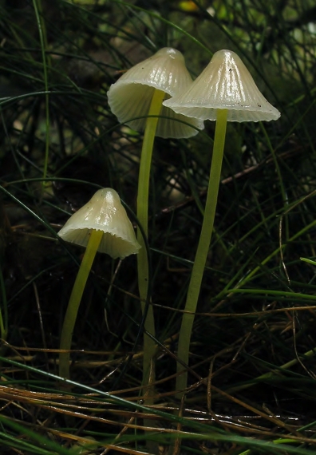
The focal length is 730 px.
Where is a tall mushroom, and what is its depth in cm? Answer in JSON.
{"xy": [221, 107], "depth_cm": 13.9}
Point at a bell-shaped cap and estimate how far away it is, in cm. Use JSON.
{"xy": [224, 92], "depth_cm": 14.1}
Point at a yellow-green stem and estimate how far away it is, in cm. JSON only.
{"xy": [144, 223], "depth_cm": 15.7}
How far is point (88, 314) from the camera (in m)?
0.178
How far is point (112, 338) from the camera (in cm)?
17.5
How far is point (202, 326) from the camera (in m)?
0.167
